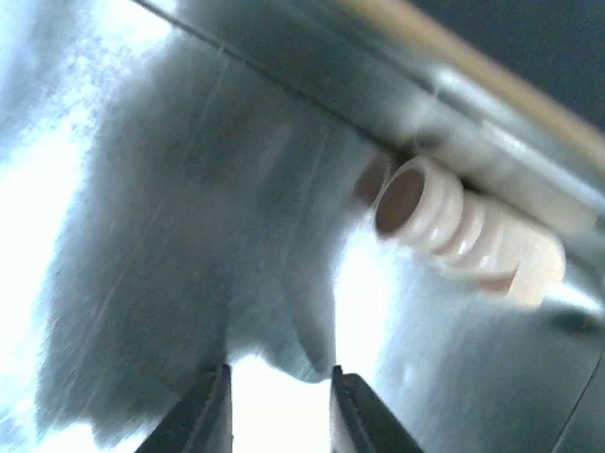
Report the depth value at point (42, 375). Round it.
=> 9 centimetres.
Calculate the distance from point (46, 314) to point (221, 265). Round it.
=> 3 centimetres.
Camera-to-point (221, 265) range? Round it.
=> 10 centimetres.
Point (188, 284): more than 22 centimetres from the lens or not? (Y/N)
=> N.
Point (445, 14) — depth? Round it.
=> 10 centimetres.
